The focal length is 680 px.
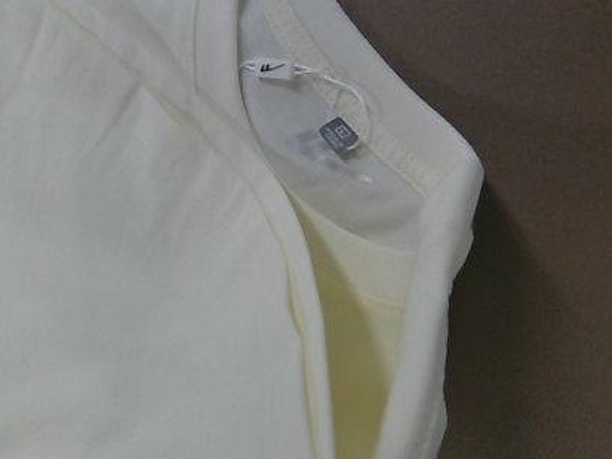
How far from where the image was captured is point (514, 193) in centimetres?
26.6

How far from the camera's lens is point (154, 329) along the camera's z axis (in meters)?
0.306

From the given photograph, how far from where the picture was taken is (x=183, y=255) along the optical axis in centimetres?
30.0

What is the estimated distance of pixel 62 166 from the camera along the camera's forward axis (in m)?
0.311

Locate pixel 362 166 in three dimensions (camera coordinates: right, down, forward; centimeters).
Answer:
(2.3, -2.5, 27.6)

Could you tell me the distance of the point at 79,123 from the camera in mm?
307

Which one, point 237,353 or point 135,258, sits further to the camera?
point 135,258

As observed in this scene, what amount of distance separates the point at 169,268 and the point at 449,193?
128 millimetres

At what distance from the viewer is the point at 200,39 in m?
0.290

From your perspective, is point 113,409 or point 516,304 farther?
point 113,409

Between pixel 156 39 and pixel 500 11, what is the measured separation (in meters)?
0.144

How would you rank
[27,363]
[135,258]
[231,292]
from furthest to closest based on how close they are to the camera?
1. [27,363]
2. [135,258]
3. [231,292]

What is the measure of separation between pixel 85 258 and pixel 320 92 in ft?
0.438

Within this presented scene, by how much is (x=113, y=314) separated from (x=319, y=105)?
13.4cm

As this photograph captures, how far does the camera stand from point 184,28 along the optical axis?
0.956 ft

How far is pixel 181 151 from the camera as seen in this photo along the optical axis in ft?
0.969

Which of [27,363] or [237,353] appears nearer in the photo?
[237,353]

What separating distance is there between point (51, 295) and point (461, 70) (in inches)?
8.31

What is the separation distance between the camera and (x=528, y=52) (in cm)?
25.9

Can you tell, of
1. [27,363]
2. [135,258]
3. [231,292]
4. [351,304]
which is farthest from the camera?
[27,363]

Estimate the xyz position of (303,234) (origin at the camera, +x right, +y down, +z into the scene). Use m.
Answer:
(-0.001, 0.002, 0.268)

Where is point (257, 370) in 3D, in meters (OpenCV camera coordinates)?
(-0.019, 0.055, 0.268)

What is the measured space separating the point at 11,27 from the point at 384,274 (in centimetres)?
20.8
